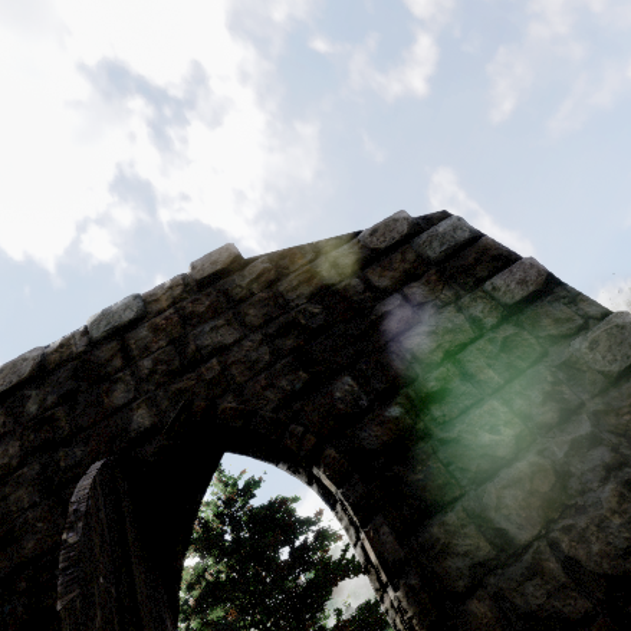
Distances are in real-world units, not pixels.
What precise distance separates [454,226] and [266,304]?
7.06 feet

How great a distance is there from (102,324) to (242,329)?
1.72 metres

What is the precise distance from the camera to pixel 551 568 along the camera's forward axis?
9.29 feet

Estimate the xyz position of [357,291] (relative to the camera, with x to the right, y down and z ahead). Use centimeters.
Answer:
(43, -25, 465)

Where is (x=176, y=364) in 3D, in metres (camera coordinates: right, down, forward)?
(-1.36, 0.47, 4.81)

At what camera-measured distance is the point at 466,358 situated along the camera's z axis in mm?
3833

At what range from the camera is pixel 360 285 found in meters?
4.68

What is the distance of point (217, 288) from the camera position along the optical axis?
5296mm

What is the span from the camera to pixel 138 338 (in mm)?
5195

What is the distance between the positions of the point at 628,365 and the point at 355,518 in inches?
93.7

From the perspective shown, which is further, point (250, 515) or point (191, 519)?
point (250, 515)

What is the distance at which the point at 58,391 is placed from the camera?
5.09m

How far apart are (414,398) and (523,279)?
1.52m

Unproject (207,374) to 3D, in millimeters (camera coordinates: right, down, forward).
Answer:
(-1013, 553, 4612)

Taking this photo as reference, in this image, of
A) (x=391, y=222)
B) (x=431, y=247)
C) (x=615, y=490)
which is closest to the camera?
(x=615, y=490)

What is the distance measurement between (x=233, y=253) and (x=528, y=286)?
3.27 meters

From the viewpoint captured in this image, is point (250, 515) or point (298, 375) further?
point (250, 515)

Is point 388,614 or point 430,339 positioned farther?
point 430,339

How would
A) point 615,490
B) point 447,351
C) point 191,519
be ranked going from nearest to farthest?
point 615,490 → point 447,351 → point 191,519

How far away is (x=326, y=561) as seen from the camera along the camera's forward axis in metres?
9.18

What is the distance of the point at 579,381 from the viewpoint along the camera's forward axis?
3411mm

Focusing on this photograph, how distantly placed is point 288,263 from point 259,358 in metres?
1.21

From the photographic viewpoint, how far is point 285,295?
4.92 metres
